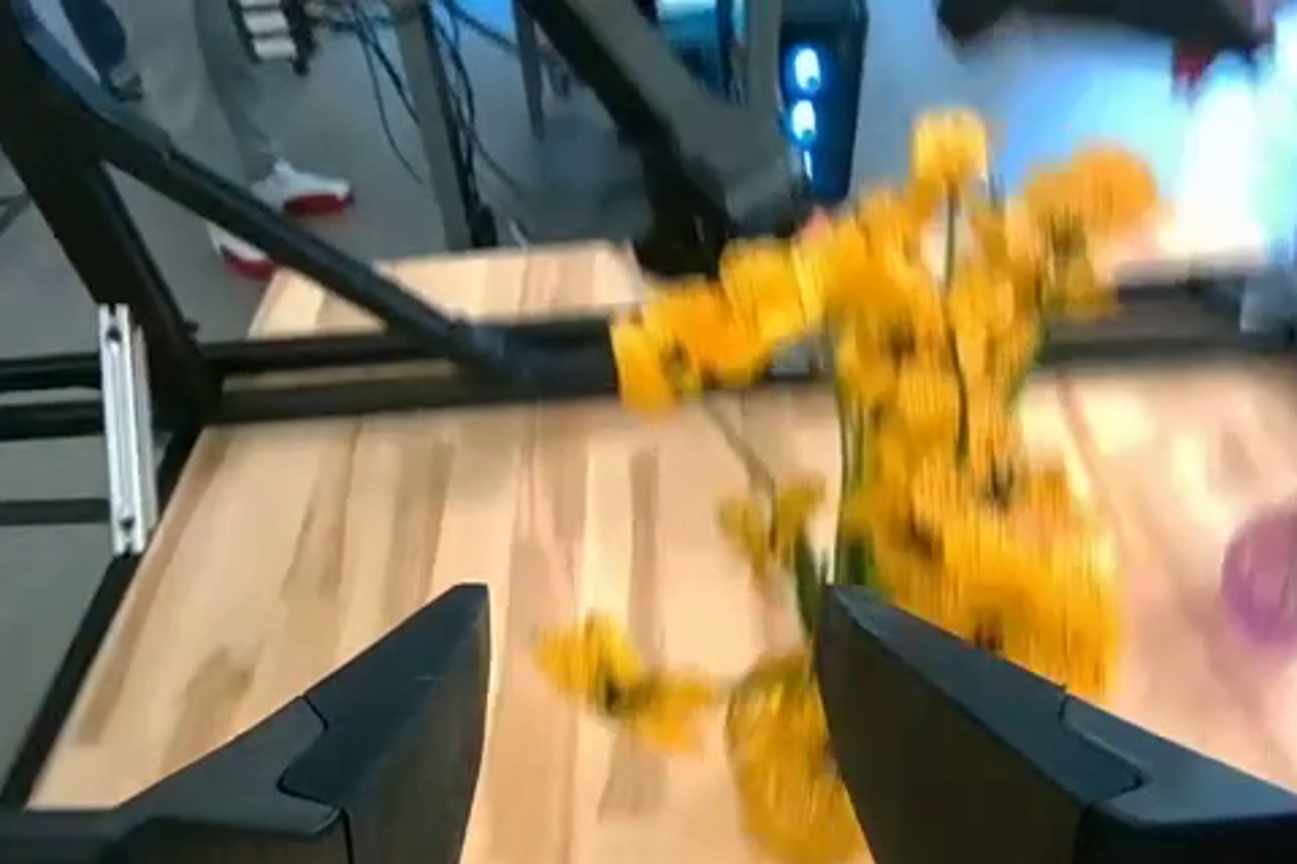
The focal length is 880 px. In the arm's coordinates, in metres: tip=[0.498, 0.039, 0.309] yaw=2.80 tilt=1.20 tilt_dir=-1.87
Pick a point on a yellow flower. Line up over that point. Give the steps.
Yellow flower: at (949, 150)
Going straight down, the gripper lands: below the picture
Offset right in the picture ≈ 0.081 m
Offset up in the picture ≈ 0.156 m
Picture right, in the arm's axes = (cos(yaw), sin(yaw)) = (cos(2.80), sin(2.80)) = (-0.942, 0.335)
Picture up, in the arm's axes = (-sin(yaw), cos(yaw)) = (-0.335, -0.942)
Move = offset right · picture right + offset up · picture up = 0.081 · (-0.942, 0.335) + 0.156 · (-0.335, -0.942) = (-0.129, -0.120) m
New position = tip + move = (0.498, 0.039) + (-0.129, -0.120) = (0.369, -0.081) m
Distance to move = √((-0.129)² + (-0.120)²) = 0.176 m
Lined up already (within 0.02 m)? 0.176 ≥ 0.02, so no
